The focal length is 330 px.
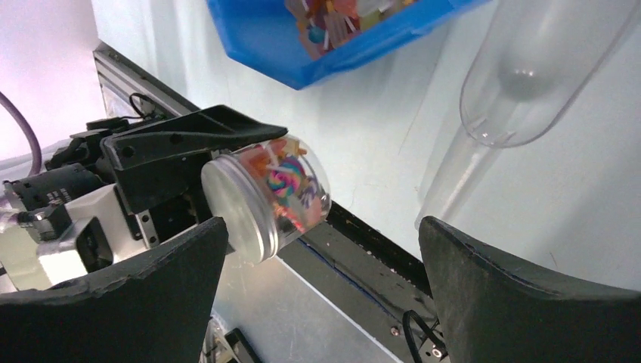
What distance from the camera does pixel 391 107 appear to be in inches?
11.43

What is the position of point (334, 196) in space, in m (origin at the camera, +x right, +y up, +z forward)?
(0.013, -0.016, 0.377)

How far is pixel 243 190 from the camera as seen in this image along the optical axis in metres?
0.21

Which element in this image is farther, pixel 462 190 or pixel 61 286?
pixel 462 190

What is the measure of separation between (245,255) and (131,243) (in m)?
0.10

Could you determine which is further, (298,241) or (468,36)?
(298,241)

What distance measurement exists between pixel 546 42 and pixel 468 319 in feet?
0.64

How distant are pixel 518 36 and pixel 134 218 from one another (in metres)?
0.31

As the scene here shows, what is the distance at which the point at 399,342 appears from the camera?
1.263ft

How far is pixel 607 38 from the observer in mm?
186

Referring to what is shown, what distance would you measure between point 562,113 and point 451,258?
170 millimetres

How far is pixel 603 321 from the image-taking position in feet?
0.16

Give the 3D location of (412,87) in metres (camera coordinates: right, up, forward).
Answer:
(0.074, 0.079, 0.271)

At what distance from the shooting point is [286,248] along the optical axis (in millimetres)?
469

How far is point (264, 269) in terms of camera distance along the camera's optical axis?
53.7 centimetres

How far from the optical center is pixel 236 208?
8.63 inches

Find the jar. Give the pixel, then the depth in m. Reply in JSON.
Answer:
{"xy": [264, 200], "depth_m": 0.210}

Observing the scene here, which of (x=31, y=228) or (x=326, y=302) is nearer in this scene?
(x=31, y=228)
